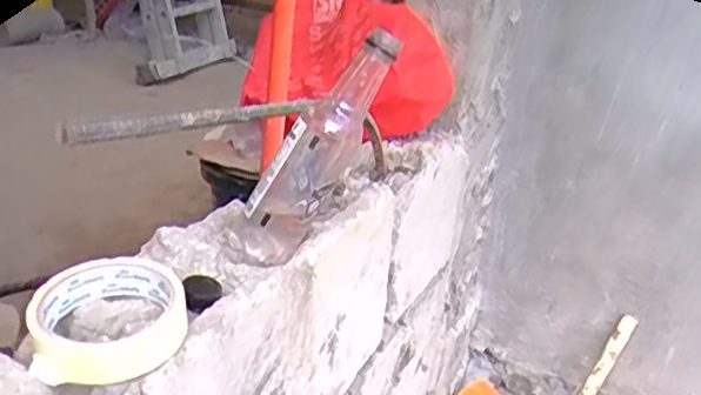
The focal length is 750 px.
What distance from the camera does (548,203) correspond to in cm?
129.6

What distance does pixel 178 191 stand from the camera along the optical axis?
1.808 metres

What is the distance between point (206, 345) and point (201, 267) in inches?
3.81

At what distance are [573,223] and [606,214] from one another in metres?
0.062

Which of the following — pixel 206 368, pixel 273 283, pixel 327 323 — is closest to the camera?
pixel 206 368

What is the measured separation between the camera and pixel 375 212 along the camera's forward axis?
0.741 m

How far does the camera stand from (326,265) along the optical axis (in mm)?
643

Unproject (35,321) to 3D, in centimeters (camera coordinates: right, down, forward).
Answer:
(-18.6, 7.3, 44.2)

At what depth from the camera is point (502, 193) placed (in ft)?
4.332

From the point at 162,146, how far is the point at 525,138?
89.9 cm

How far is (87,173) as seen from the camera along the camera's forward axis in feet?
6.169

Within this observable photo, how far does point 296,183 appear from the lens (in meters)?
0.648

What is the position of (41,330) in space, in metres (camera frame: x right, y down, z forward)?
(-0.181, 0.078, 0.438)

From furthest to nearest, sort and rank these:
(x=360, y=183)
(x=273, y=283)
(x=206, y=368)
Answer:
(x=360, y=183) > (x=273, y=283) > (x=206, y=368)

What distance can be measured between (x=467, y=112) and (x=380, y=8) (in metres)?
0.195

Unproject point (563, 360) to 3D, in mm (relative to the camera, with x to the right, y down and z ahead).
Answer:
(389, 297, 1362)

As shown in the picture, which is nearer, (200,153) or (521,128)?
(200,153)

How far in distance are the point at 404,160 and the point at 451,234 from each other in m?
0.192

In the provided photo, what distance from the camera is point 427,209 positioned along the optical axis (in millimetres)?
912

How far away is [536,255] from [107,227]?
92.4 cm

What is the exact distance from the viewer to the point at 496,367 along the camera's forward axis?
4.691ft

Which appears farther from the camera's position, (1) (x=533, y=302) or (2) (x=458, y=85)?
(1) (x=533, y=302)

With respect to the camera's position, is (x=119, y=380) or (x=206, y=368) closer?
(x=119, y=380)
